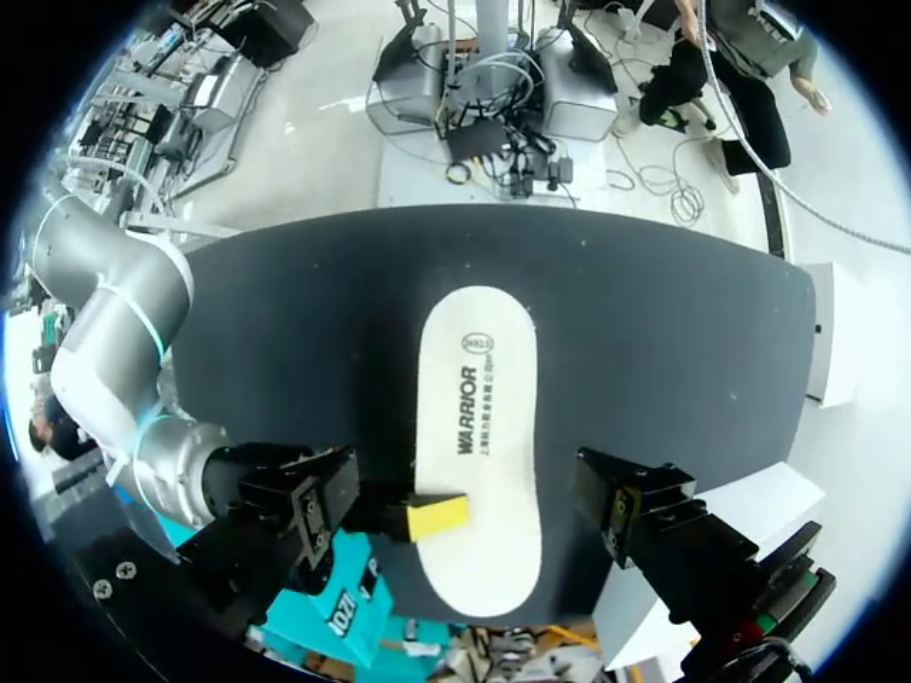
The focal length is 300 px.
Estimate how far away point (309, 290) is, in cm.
31.9
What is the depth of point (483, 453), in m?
0.167
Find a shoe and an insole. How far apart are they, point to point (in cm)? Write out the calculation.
Shoe: pixel (628, 121), depth ≈ 85.5 cm
Insole: pixel (478, 342), depth ≈ 16.6 cm
Difference in the image plane ≈ 118.6 cm
Depth difference = 85.5 - 16.6 = 68.9 cm
Straight-line distance = √(difference in the image plane² + depth difference²) = √(118.6² + 68.9²) = 137.2 cm
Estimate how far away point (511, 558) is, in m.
0.169
